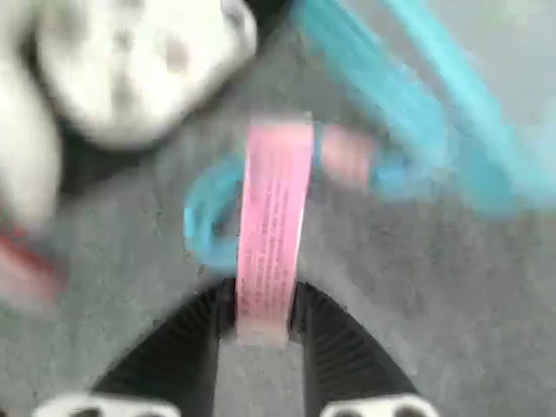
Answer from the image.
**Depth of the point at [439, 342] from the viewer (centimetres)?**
23.5 centimetres.

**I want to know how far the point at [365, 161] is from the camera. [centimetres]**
21.3 centimetres.

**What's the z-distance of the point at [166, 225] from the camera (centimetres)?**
21.5 centimetres.

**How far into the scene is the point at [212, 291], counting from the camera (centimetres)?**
11.4 centimetres.

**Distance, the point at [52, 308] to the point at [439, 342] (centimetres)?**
22.4 centimetres.

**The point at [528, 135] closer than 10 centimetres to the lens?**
No.

